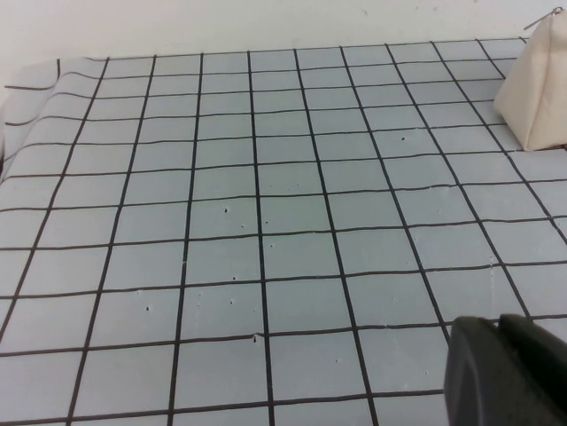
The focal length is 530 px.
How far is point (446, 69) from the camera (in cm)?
66.1
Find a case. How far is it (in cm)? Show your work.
Location: (539, 87)
Edge pixels: (530, 37), (530, 150)
Apparent size = 150 − 37 = 113 px
Real size ≈ 10.6 cm
Distance from the camera = focal length × real size ÷ apparent size = 530 × 10.6 ÷ 113 = 49.7 cm
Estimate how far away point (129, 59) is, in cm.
70.2
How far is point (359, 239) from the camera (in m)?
0.438
